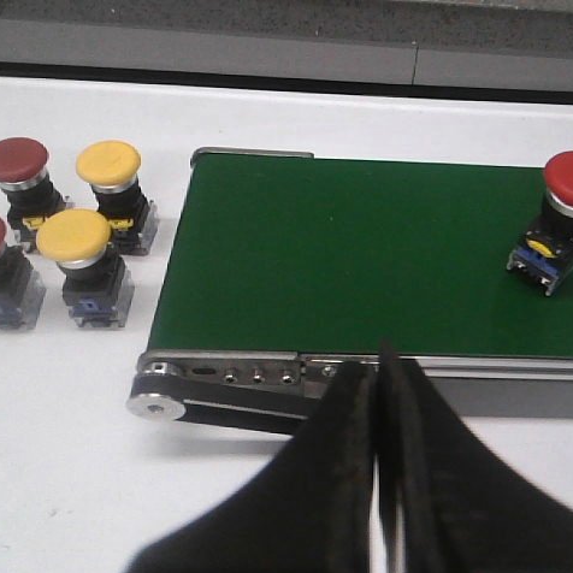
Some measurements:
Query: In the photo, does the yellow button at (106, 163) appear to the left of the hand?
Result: Yes.
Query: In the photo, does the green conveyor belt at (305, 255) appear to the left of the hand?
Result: Yes.
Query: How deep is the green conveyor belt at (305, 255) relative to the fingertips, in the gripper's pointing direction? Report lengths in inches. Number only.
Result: 9.0
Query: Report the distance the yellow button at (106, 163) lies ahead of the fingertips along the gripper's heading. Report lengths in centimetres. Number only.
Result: 27.8
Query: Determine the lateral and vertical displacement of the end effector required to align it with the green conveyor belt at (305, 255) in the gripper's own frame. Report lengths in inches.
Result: 1.4 left, 1.8 down
